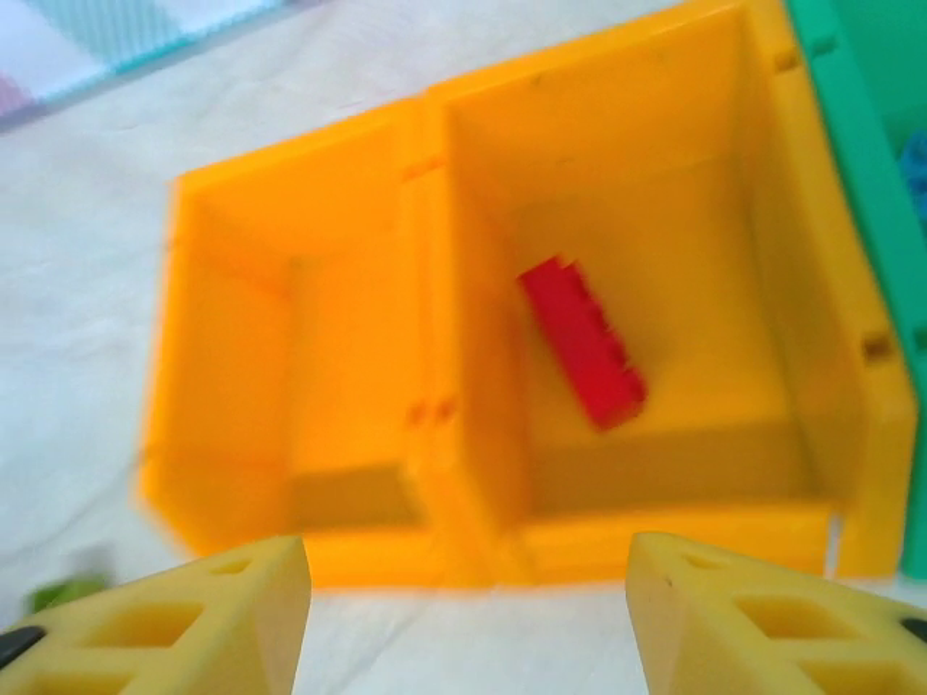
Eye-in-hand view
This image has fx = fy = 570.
1. If the camera image were accidentally flipped horizontally once, which side of the gripper would the red block at (610, 387) be on, left or right?
left
2. Measuring the gap starting at the red block at (610, 387) and ending at the gripper, which direction would the ruler point, from the camera's view, left or right?
left
